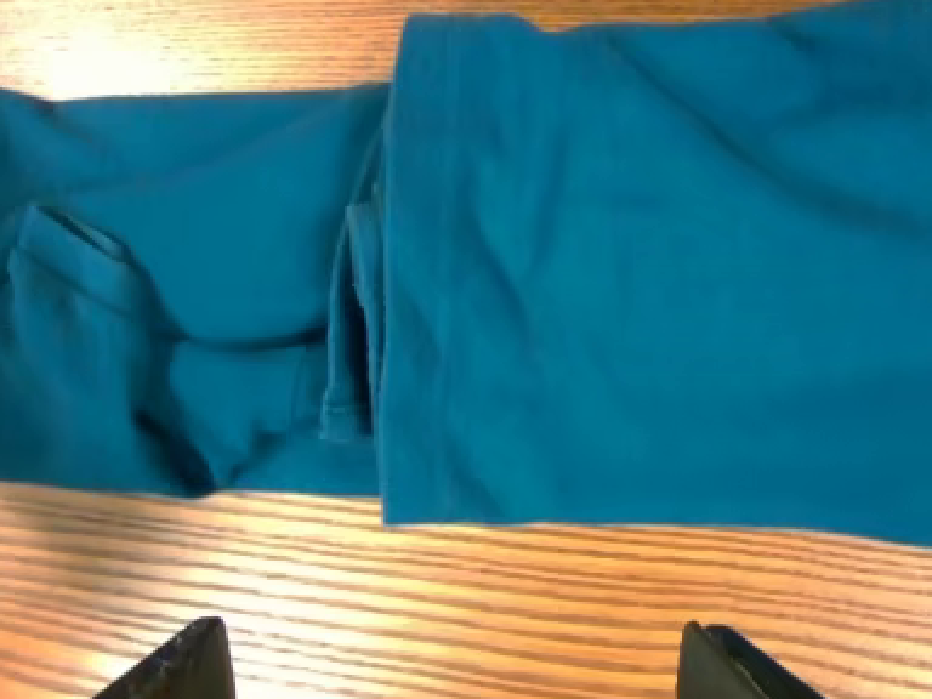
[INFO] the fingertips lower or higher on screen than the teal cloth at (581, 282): lower
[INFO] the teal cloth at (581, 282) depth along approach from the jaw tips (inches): 7
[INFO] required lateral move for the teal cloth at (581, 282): right
